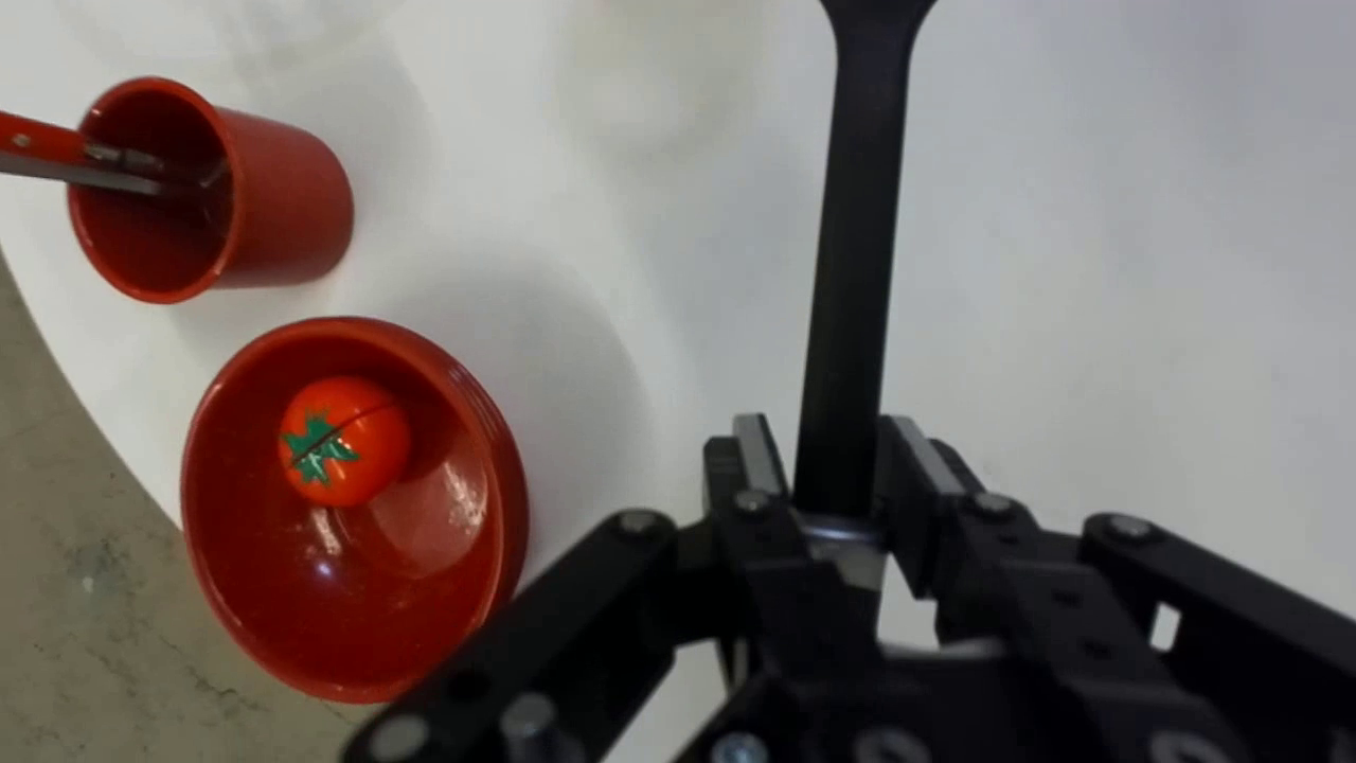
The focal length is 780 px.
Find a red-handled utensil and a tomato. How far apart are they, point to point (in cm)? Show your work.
Red-handled utensil: at (41, 144), depth: about 29.6 cm
Tomato: at (345, 440), depth: about 32.1 cm
Gap in the image plane: about 15.5 cm
Depth gap = 32.1 - 29.6 = 2.5 cm
Straight-line distance = sqrt(gap in the image plane^2 + depth gap^2) = sqrt(15.5^2 + 2.5^2) = 15.7 cm
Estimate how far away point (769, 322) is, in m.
0.343
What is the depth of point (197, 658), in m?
1.533
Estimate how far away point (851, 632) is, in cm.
9.1
